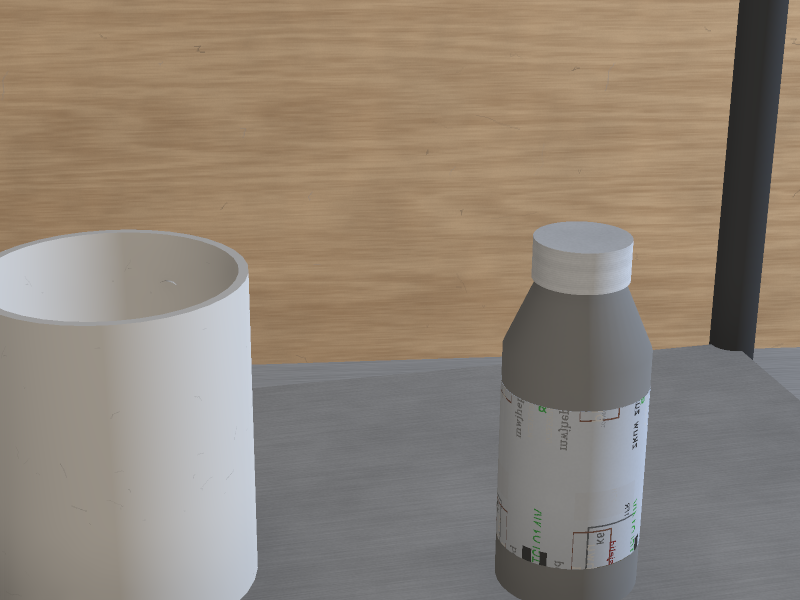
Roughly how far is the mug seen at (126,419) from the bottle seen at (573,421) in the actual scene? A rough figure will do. 13 cm
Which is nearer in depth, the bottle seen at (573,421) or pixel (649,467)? The bottle seen at (573,421)
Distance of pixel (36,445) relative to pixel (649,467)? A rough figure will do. 24 cm
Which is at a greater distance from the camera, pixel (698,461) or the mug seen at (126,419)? Pixel (698,461)
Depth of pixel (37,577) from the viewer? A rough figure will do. 45 cm
